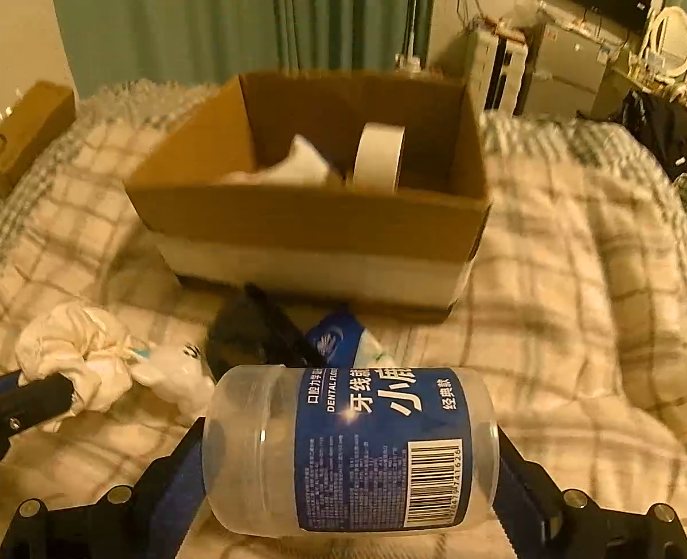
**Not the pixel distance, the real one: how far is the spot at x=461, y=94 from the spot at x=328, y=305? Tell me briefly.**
Straight-line distance, the spot at x=461, y=94 to the spot at x=328, y=305: 21.9 centimetres.

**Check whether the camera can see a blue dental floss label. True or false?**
True.

